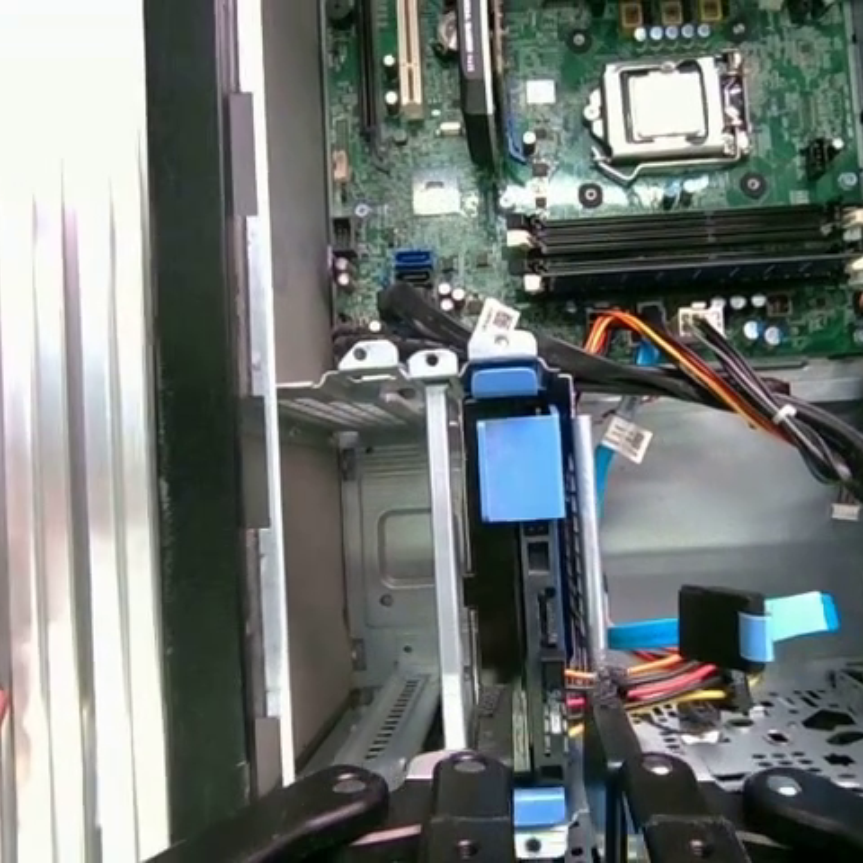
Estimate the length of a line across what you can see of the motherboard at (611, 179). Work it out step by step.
Actual size ≈ 24.1 cm
Edges: (333, 179), (862, 179)
Size in pixels = 862 - 333 = 529 px
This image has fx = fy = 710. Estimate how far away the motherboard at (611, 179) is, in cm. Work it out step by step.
Depth = focal length * actual size / size in pixels = 710 * 24.1 / 529 = 32.3 cm
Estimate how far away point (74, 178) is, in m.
0.349
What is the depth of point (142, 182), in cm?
34.9
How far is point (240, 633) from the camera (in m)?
0.162
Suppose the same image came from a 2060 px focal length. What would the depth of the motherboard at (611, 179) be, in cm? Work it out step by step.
Depth = focal length * actual size / size in pixels = 2060 * 24.1 / 529 = 93.8 cm
